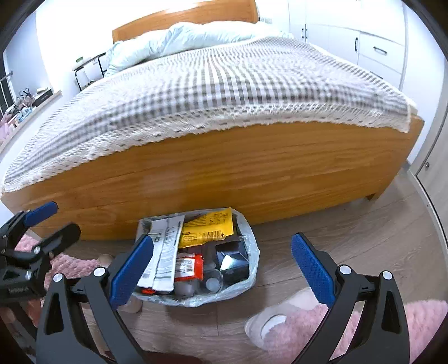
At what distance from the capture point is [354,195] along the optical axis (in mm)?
456

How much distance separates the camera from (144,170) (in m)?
0.281

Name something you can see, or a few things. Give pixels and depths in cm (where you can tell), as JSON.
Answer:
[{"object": "white printed leaflet", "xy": [165, 246], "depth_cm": 32.5}, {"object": "clear plastic trash bag", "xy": [252, 252]}, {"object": "dark box", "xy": [232, 260], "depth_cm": 32.7}, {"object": "red wrapper", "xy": [190, 266], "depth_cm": 30.7}, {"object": "bed", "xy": [224, 173], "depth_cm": 31.2}, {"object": "yellow packet", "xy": [210, 226], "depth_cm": 34.0}]

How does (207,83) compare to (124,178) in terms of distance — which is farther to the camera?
(124,178)

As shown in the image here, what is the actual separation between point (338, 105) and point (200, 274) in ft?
1.269

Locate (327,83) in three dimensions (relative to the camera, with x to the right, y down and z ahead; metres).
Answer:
(0.173, -0.169, 0.210)

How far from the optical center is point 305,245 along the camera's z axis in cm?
9.4

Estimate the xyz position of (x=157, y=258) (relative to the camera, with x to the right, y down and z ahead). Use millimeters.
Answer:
(-132, 147, 311)

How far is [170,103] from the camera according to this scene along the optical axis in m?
0.215

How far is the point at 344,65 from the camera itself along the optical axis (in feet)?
1.026

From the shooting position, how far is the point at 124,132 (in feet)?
0.739

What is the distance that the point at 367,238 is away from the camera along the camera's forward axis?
45.3 centimetres

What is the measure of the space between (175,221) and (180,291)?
0.515ft

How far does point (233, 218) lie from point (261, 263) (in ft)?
0.684

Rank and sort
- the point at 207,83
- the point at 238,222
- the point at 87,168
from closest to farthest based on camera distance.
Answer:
the point at 207,83
the point at 87,168
the point at 238,222

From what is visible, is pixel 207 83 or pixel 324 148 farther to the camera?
pixel 324 148

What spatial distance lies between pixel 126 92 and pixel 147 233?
32.4 centimetres

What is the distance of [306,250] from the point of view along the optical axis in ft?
0.296
